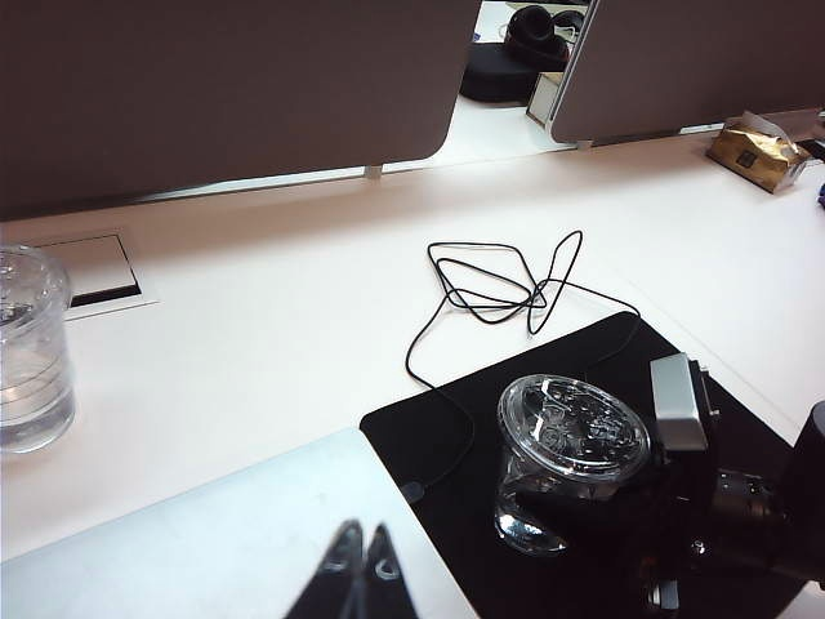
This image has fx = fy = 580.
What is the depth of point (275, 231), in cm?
65.3
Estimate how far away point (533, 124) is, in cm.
103.0
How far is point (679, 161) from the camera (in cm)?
103.8
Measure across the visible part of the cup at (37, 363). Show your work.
Real span ≈ 14.0 cm
Edges: (37, 249), (37, 448)
Span in pixels = 448 - 249 = 199 px
